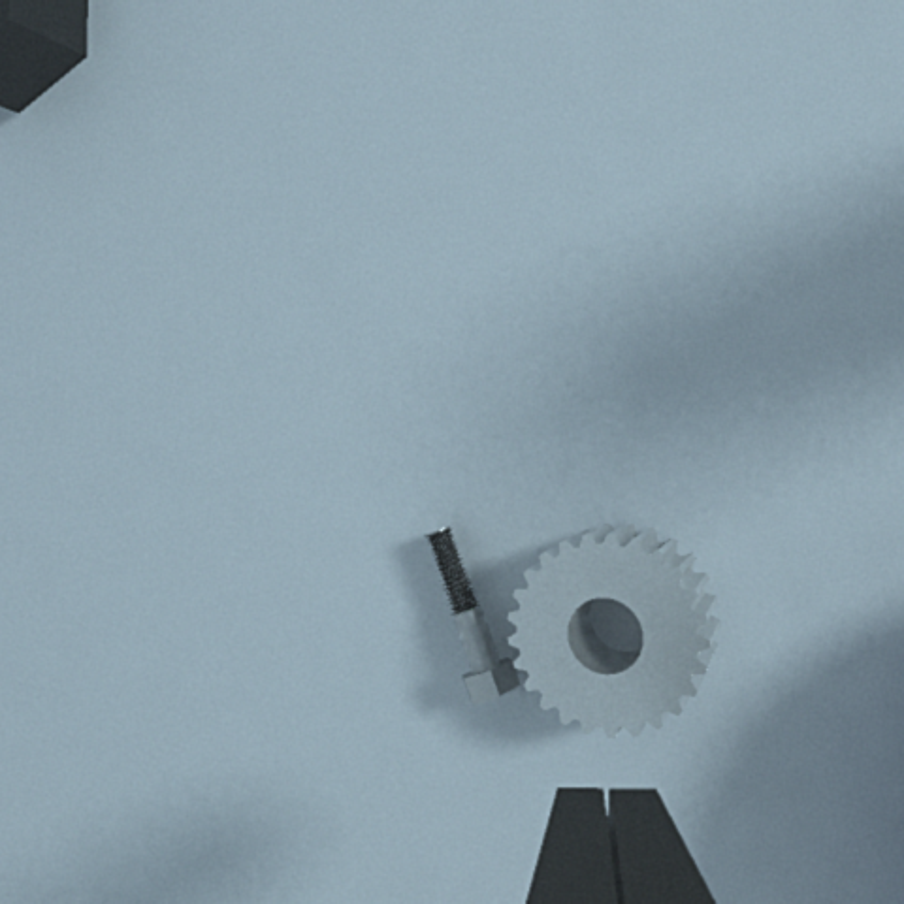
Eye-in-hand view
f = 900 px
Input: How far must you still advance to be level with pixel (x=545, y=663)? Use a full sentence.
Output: The axial distance from the jaws to pixel (x=545, y=663) is 0.042 meters.
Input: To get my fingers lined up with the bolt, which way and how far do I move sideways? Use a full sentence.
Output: Compared with the fingertips, the bolt sits off to the side by 0.020 meters left.
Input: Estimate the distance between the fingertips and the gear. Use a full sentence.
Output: The Euclidean distance from the gripper fingertips to the gear is 0.041 meters.
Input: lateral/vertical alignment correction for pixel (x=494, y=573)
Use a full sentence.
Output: The gripper is lined up with pixel (x=494, y=573) once it moves 0.016 meters left and 0.002 meters up.
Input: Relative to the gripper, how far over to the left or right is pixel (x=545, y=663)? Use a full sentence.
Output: Relative to the jaws, the side-to-side position of pixel (x=545, y=663) is 0.007 meters left.
